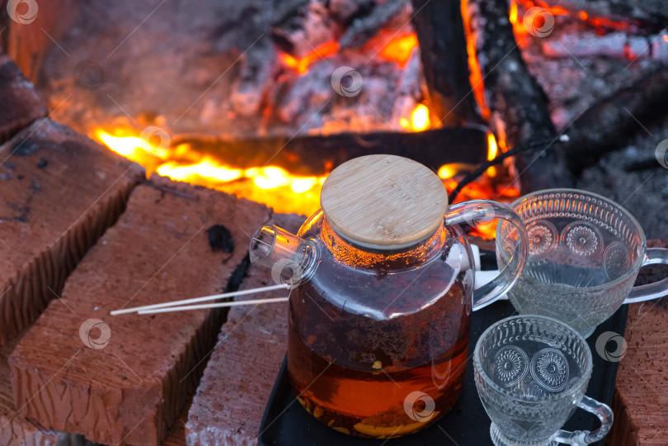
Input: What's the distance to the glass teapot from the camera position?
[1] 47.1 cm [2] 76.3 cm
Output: 2
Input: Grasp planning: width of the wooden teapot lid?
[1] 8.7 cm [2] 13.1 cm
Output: 1
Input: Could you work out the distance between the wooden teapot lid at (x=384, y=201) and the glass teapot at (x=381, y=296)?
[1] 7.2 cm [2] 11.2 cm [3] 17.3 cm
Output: 1
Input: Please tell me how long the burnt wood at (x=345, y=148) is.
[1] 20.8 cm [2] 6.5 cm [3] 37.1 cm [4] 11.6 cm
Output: 3
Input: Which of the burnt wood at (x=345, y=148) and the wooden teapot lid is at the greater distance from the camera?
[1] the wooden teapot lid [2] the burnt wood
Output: 2
